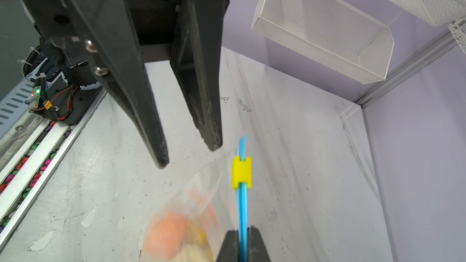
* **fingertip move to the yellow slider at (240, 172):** right by 0 inches, then up by 1 inch, then forward by 1 inch
